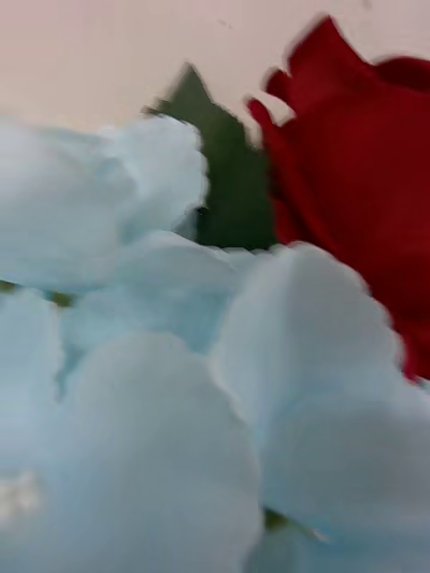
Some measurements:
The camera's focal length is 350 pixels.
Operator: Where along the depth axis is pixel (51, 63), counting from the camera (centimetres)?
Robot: 9.6 cm
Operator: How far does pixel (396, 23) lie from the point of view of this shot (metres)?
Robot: 0.123 m
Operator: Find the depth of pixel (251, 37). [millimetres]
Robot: 110 mm
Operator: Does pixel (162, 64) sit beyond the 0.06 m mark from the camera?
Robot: yes
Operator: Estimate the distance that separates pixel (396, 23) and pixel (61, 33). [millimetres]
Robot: 112 mm
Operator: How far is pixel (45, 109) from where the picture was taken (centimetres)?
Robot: 9.8 cm
